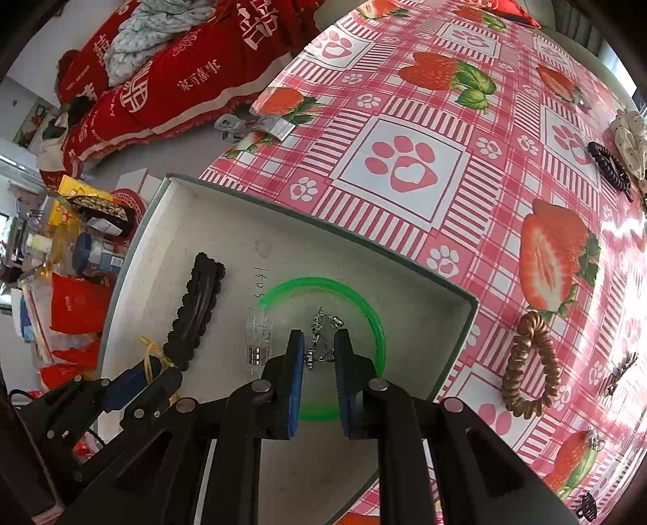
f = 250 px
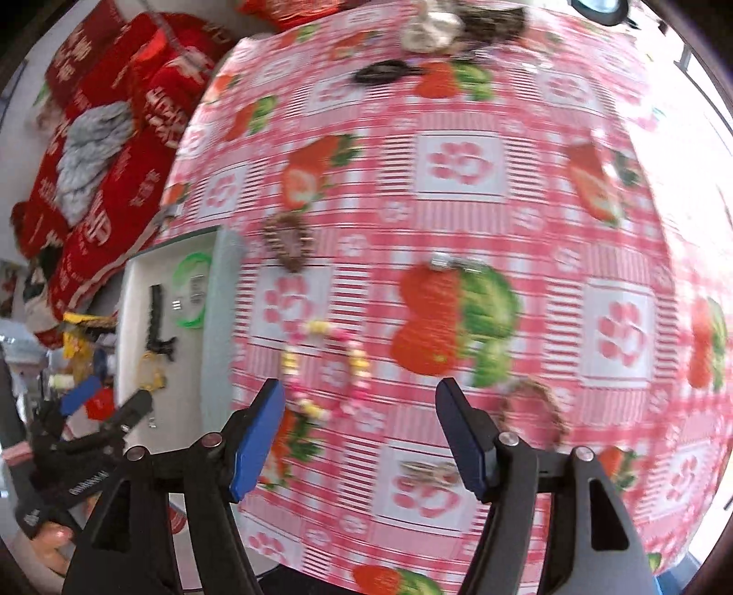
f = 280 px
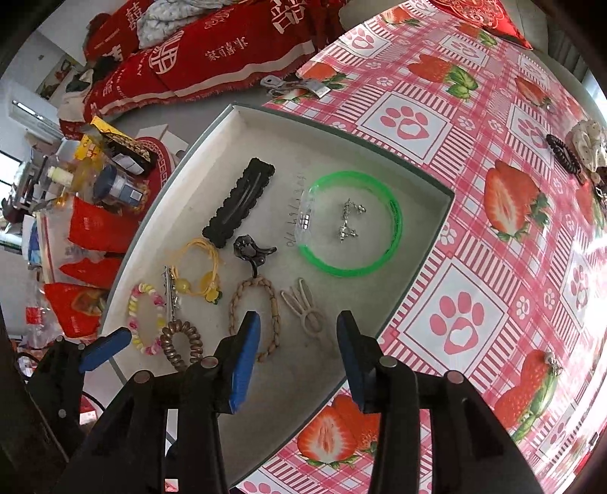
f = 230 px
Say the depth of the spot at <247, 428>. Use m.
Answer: The spot at <247, 428> sits about 0.155 m away.
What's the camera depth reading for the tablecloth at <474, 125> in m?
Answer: Maybe 0.151 m.
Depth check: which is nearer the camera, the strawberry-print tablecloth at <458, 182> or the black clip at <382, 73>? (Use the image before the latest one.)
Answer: The strawberry-print tablecloth is in front.
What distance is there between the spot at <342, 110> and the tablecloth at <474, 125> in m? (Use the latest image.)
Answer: 0.137 m or so.
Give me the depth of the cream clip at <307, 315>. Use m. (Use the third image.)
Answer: The depth is 0.160 m.
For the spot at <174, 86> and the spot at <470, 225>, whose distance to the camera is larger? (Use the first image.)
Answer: The spot at <174, 86> is deeper.
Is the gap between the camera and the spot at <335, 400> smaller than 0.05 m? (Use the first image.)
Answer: No
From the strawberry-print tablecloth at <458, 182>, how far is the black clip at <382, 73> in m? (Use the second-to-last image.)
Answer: It's about 0.165 m.
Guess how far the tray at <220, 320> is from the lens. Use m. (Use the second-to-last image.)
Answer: It's about 0.216 m away.
